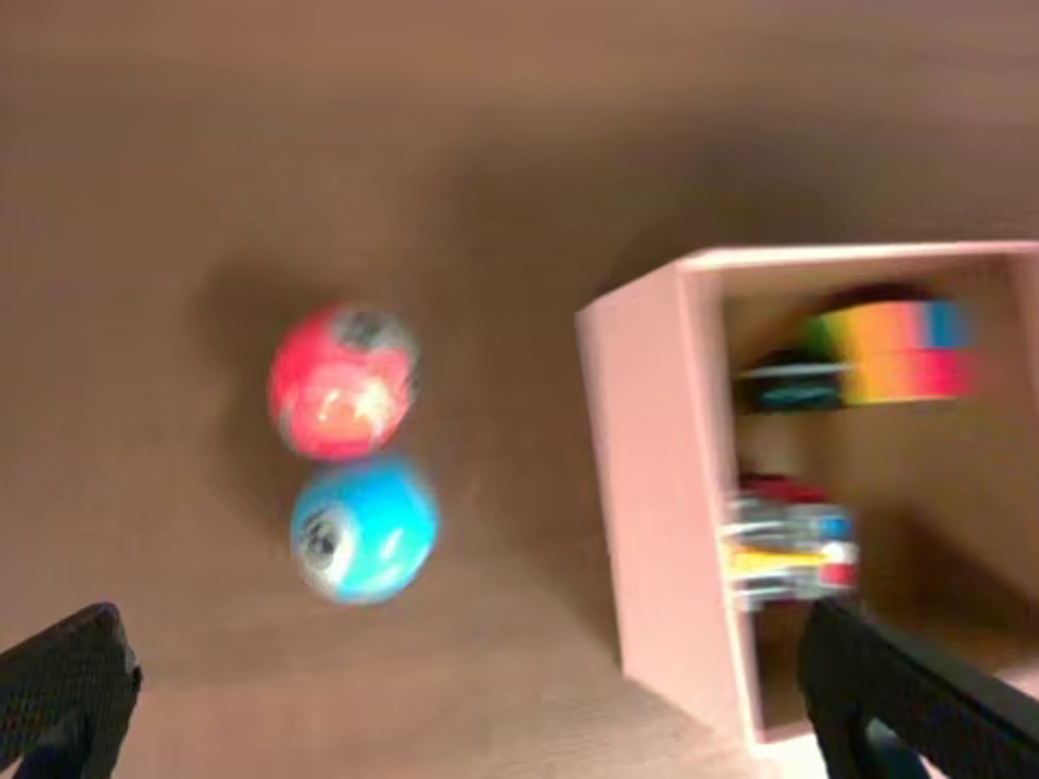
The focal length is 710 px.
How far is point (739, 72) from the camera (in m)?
0.404
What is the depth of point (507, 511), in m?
0.344
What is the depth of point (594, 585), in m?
0.351
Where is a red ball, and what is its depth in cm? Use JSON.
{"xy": [345, 366], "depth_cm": 27.5}
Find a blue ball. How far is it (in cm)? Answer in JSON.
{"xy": [364, 526], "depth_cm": 27.0}
